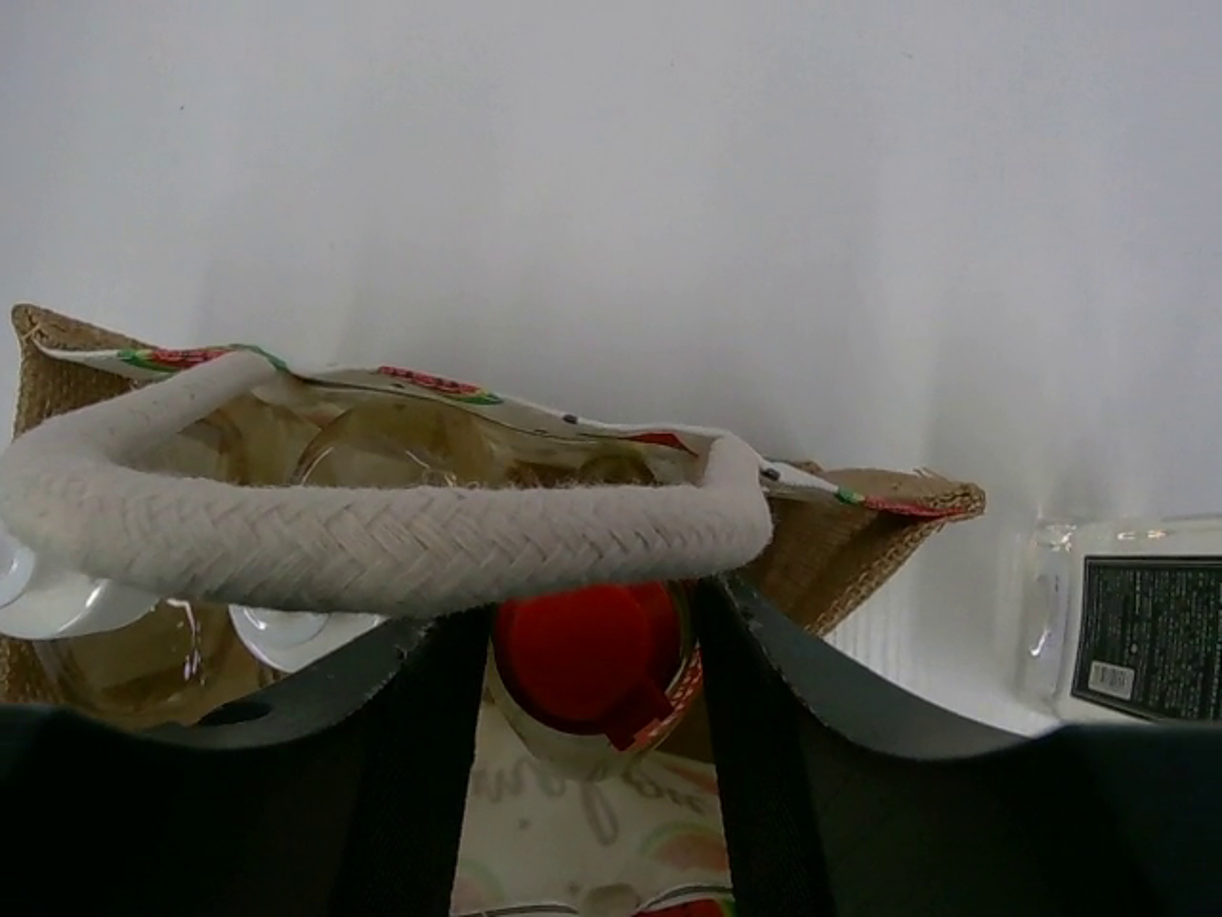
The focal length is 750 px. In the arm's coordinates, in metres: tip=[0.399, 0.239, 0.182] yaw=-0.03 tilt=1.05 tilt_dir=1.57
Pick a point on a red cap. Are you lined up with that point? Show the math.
Red cap: at (587, 658)
Where the gripper would land if lowered vertically: (592, 566)
Error right in the image ≈ 0.001 m
Error up in the image ≈ -0.015 m
Image right, in the arm's axes = (cos(yaw), sin(yaw)) = (cos(-0.03), sin(-0.03)) = (1.000, -0.030)
Image up, in the arm's axes = (-sin(yaw), cos(yaw)) = (0.030, 1.000)
Move = error right * image right + error up * image up = 0.001 * (1.000, -0.030) + (-0.015) * (0.030, 1.000) = (0.001, -0.015) m
Goal = tip + move = (0.399, 0.239) + (0.001, -0.015) = (0.400, 0.224) m
Distance to move = sqrt(0.001^2 + (-0.015)^2) = 0.015 m
Lined up (within 0.02 m)? 0.015 < 0.02, so yes
